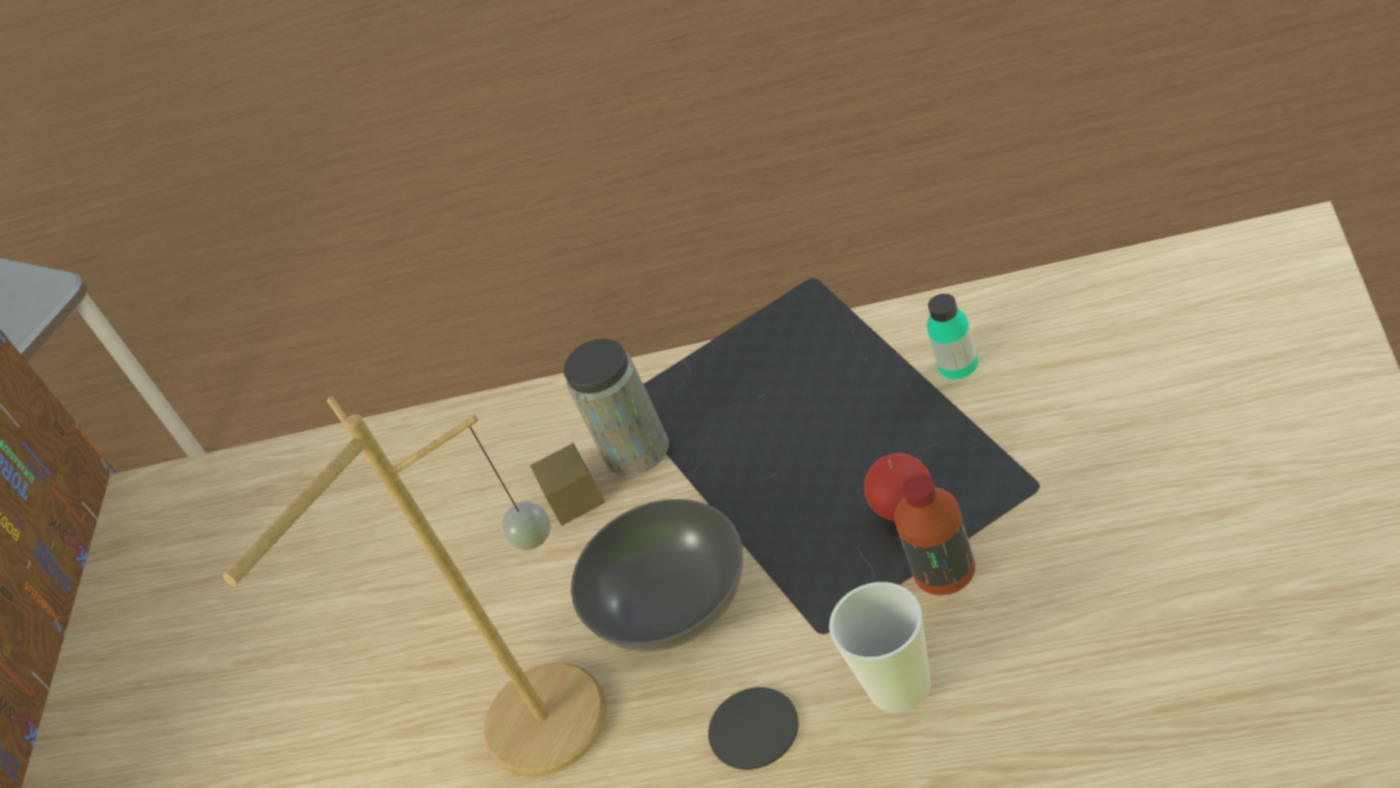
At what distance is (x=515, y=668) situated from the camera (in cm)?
169.4

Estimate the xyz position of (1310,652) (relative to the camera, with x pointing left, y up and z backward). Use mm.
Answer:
(-542, -229, -1578)

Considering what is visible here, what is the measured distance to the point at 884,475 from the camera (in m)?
1.77

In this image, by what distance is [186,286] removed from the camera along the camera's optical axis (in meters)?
3.59

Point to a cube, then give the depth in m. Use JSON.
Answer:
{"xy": [567, 484], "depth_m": 1.907}

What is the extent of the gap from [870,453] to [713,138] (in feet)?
5.36

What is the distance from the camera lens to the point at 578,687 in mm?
1769

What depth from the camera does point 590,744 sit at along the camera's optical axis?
172.7cm

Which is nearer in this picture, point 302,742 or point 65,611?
point 302,742

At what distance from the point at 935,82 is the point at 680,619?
179.4 cm

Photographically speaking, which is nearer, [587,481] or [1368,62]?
[587,481]

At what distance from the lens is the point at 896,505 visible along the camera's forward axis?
5.808 feet

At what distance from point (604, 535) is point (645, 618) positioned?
97mm

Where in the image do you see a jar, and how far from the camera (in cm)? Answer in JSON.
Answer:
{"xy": [615, 407], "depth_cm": 187.7}

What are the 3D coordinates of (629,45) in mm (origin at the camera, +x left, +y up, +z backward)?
(147, 728, -3712)

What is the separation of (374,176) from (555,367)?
2.630 feet

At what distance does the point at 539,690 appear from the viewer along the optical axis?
1.78 metres

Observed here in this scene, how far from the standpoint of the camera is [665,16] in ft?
12.29
